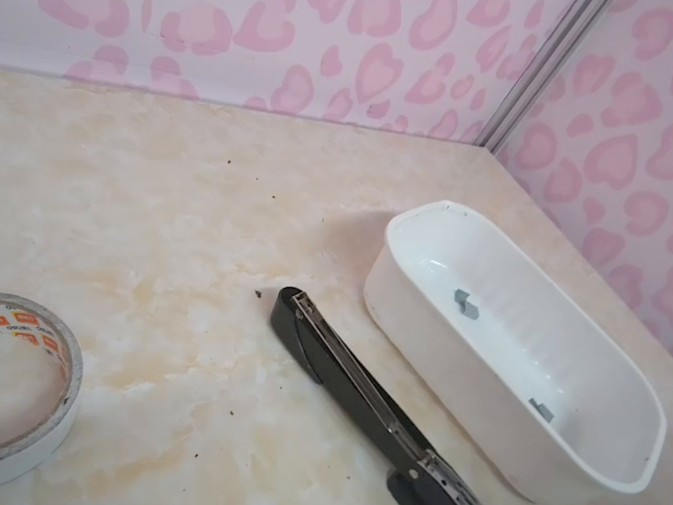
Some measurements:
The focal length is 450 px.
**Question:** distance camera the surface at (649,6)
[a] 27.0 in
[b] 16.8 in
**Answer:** a

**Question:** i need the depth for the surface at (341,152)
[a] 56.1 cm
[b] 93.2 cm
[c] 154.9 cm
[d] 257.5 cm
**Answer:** a

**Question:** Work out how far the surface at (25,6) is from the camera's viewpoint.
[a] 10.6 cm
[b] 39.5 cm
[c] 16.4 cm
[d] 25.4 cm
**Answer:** b

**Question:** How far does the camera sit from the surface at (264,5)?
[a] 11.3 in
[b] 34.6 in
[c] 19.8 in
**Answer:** c

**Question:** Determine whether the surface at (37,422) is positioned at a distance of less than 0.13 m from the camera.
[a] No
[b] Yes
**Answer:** a

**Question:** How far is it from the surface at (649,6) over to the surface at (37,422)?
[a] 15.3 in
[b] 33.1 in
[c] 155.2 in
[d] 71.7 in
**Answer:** b

